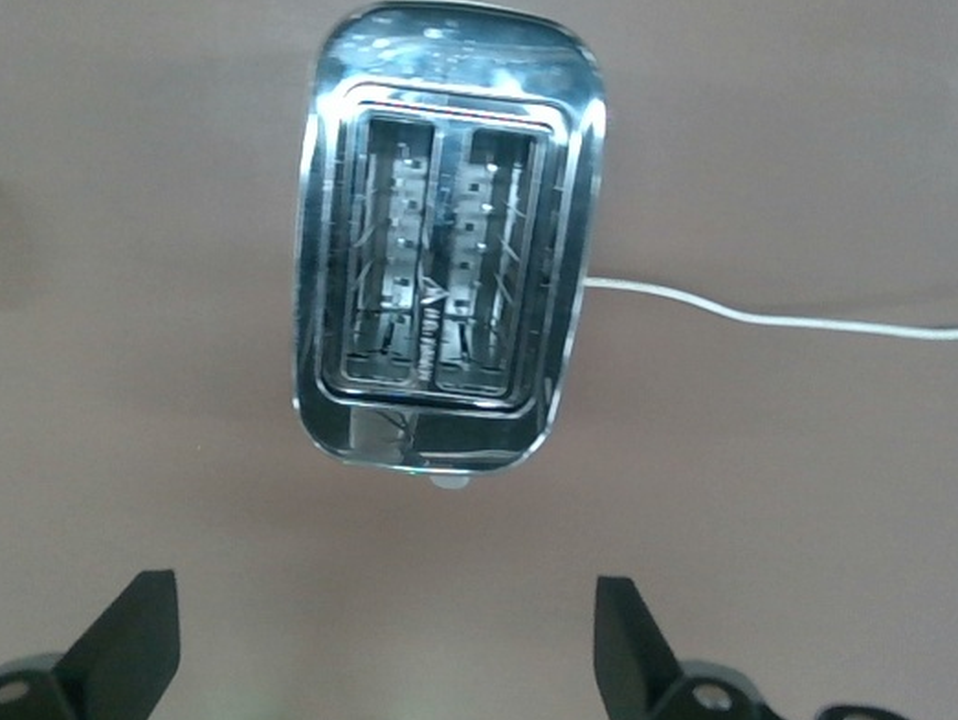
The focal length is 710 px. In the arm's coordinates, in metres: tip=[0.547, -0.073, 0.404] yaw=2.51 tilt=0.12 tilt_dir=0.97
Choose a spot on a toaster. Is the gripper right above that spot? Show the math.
Toaster: pixel (445, 322)
Where the gripper would land: (413, 344)
Error right in the picture ≈ 0.018 m
Error up in the picture ≈ 0.012 m
Picture right, in the arm's axes = (cos(yaw), sin(yaw)) = (cos(2.51), sin(2.51)) = (-0.807, 0.590)
Picture up, in the arm's axes = (-sin(yaw), cos(yaw)) = (-0.590, -0.807)
Move = error right × picture right + error up × picture up = 0.018 × (-0.807, 0.590) + 0.012 × (-0.590, -0.807) = (-0.022, 0.001) m
New position = tip + move = (0.547, -0.073) + (-0.022, 0.001) = (0.525, -0.072) m
Length of the move = √((-0.022)² + 0.001²) = 0.022 m
Lined up (within 0.02 m)? 0.022 ≥ 0.02, so no
